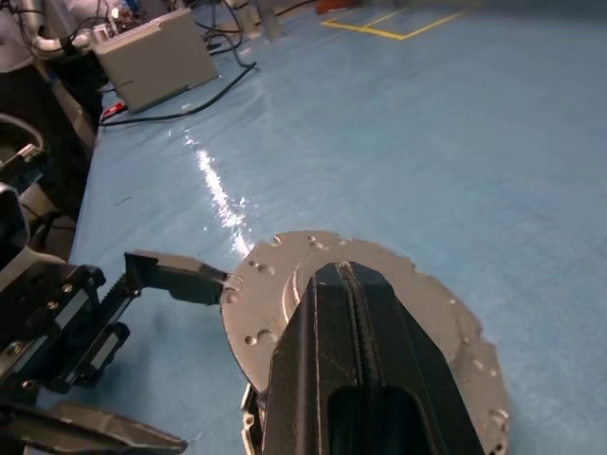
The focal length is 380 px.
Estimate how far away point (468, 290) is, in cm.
19.4
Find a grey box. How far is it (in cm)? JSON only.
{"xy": [144, 51], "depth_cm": 55.6}
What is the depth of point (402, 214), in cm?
25.0
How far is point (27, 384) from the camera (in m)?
0.15
